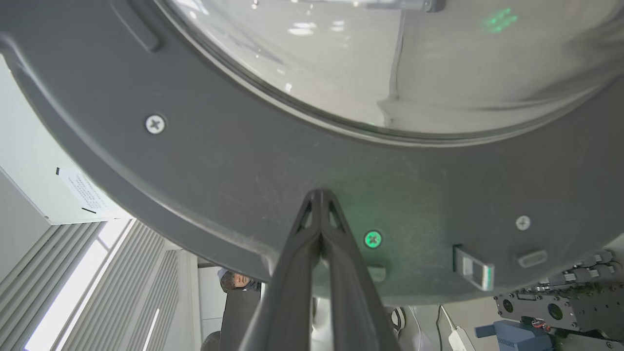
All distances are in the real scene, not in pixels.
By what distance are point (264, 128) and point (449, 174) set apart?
10.2 centimetres

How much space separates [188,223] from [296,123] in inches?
2.87

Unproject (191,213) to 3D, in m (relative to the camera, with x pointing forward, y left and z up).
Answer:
(0.118, 0.058, -0.020)

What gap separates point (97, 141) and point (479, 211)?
0.202 metres

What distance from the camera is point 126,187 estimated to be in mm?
116

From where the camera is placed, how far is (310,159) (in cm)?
12.3

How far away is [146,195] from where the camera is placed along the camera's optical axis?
0.116m

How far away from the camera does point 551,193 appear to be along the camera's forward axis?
13.2 cm

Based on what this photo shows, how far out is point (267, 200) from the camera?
123 mm

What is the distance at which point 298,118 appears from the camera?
124 millimetres

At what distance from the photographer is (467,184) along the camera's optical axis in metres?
0.131

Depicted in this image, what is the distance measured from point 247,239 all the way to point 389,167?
0.082 m

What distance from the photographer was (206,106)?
12.1cm

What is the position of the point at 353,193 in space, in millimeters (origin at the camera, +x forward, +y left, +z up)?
(126, -23, -10)
